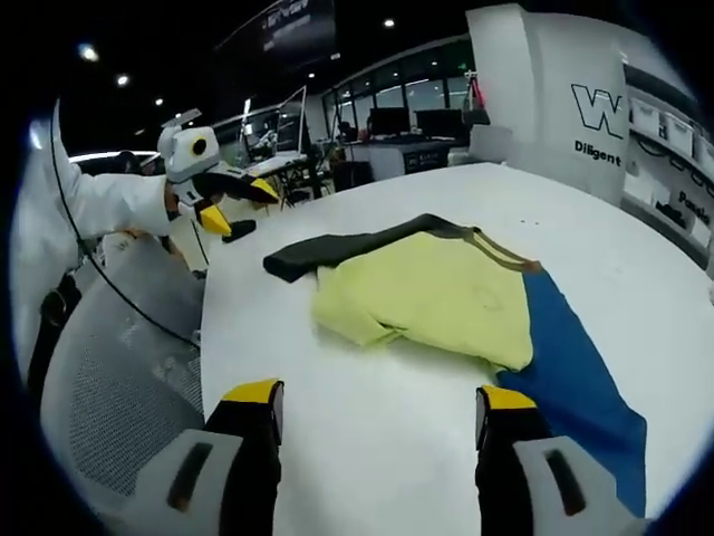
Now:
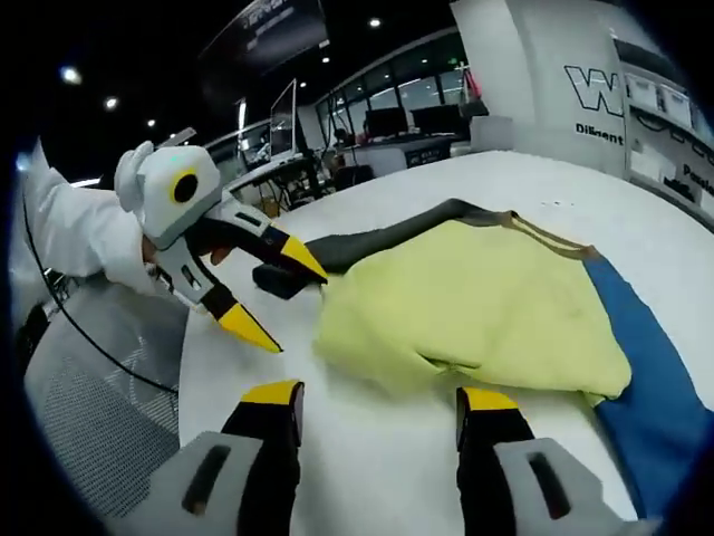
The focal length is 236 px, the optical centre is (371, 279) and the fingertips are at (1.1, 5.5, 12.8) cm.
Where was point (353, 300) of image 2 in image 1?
[338, 285]
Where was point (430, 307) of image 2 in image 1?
[387, 293]
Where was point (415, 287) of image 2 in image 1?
[380, 280]
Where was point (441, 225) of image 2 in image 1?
[413, 235]
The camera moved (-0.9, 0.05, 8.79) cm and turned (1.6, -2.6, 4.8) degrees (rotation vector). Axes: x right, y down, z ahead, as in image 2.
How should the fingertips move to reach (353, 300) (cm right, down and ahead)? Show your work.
Same point in image 1: (338, 285)
Lens distortion: small
With the camera's turn undone = (338, 285) rotated by (-1.6, 2.6, -4.8) degrees = (350, 294)
Shift in y = 294 - 300 = -6 px, too small to triangulate
Depth by eye ≈ 13.6 cm
Right of the camera = (x - centre x) × depth / focal length = (353 - 371) × 13.6 / 236 = -1.0 cm
Down from the camera = (y - centre y) × depth / focal length = (300 - 279) × 13.6 / 236 = 1.2 cm
Offset = (right, down, depth) - fingertips = (-1.0, 1.2, 13.6) - (1.1, 5.5, 12.8) = (-2.1, -4.3, 0.8) cm
If I closed now, would that point be between the fingertips? no
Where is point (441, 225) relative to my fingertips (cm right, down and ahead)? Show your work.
Same point in image 1: (413, 235)
Lens distortion: too large to triangulate
Depth by eye ≈ 27.6 cm
Right of the camera ≈ 8.6 cm
Down from the camera ≈ -6.7 cm
Offset = (right, down, depth) - fingertips = (8.6, -6.7, 27.6) - (1.1, 5.5, 12.8) = (7.5, -12.2, 14.8) cm
If I closed now, would that point be between the fingertips? no
